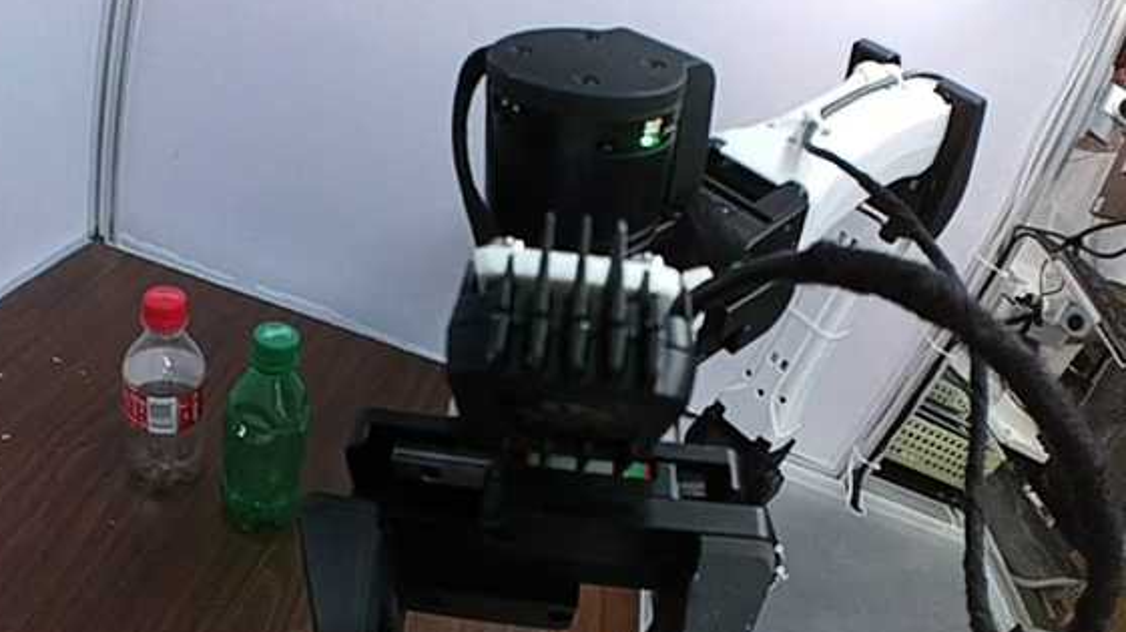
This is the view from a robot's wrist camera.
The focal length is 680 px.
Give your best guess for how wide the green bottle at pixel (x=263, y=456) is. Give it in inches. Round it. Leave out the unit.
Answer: 2
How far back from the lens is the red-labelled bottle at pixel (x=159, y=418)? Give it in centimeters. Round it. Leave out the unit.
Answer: 43
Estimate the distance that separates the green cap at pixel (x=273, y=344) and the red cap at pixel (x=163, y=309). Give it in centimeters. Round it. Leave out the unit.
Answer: 8
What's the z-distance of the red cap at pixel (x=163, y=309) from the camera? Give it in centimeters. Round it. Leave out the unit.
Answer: 39
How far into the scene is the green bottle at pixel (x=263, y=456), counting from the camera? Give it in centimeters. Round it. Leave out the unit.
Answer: 43
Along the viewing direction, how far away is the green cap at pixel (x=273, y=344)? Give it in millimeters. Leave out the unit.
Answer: 398
